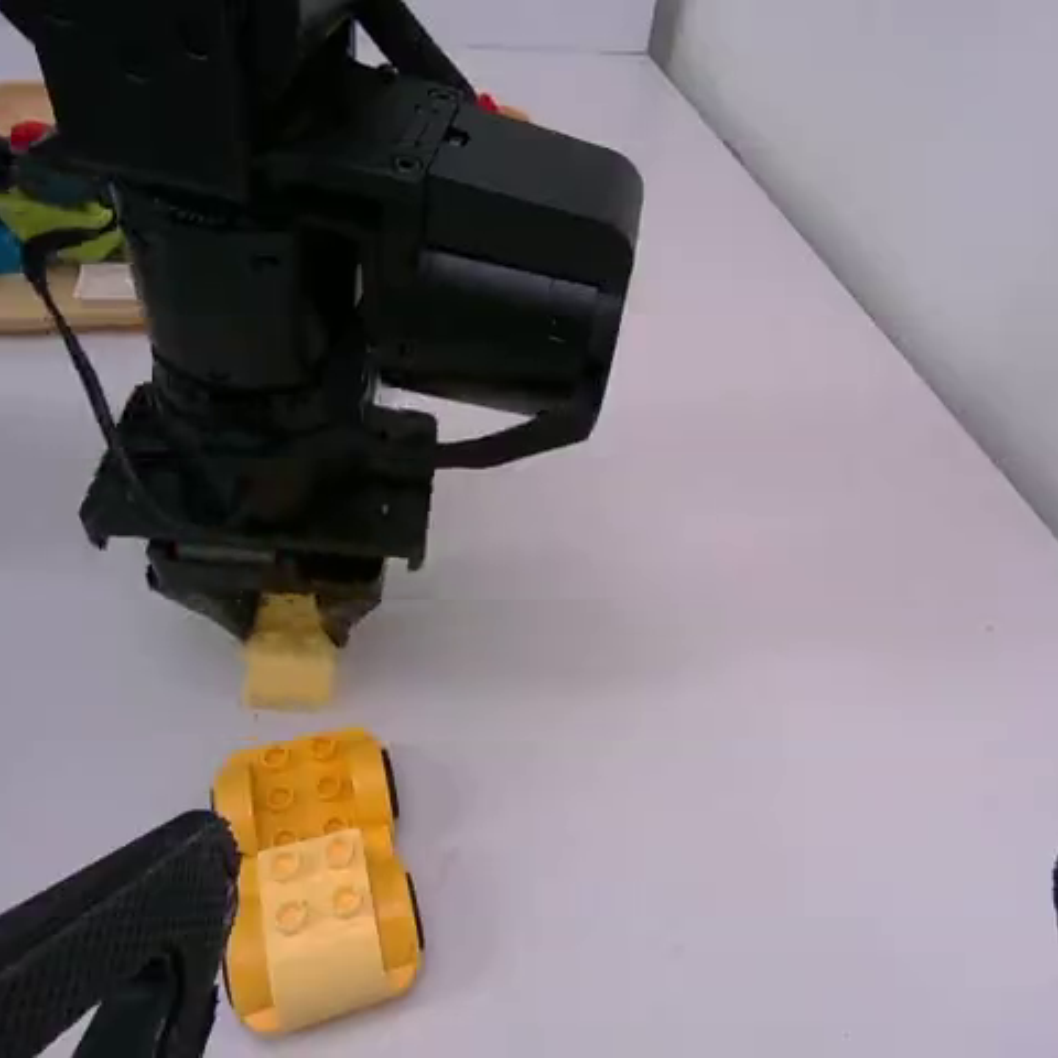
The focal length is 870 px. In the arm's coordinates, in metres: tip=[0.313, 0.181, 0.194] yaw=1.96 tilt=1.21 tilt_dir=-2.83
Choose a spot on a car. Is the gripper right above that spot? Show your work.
Car: pixel (274, 781)
Where the gripper would land: below the image
Gap right in the image ≈ -0.093 m
Gap up in the image ≈ 0.105 m
Image right, in the arm's axes = (cos(yaw), sin(yaw)) = (cos(1.96), sin(1.96)) = (-0.379, 0.925)
Image up, in the arm's axes = (-sin(yaw), cos(yaw)) = (-0.925, -0.379)
Move = gap right × image right + gap up × image up = -0.093 × (-0.379, 0.925) + 0.105 × (-0.925, -0.379) = (-0.062, -0.126) m
Target = tip + move = (0.313, 0.181) + (-0.062, -0.126) = (0.251, 0.055) m
Distance to move = √((-0.062)² + (-0.126)²) = 0.140 m
Lined up (within 0.02 m)? 0.140 ≥ 0.02, so no
